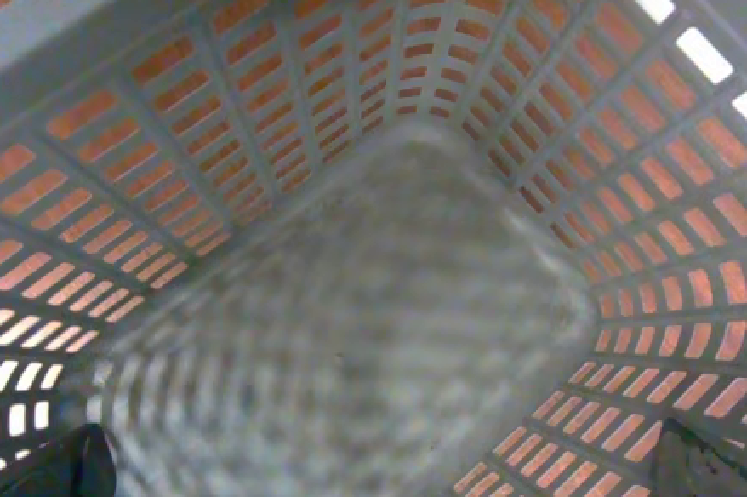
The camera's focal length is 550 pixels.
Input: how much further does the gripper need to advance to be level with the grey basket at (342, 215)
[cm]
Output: around 31.9 cm
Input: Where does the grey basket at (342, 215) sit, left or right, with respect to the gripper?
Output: left
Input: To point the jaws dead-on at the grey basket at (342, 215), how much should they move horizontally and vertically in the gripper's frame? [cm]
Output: 3.5 cm left, 8.4 cm down
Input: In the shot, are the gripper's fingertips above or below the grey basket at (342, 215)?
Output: below
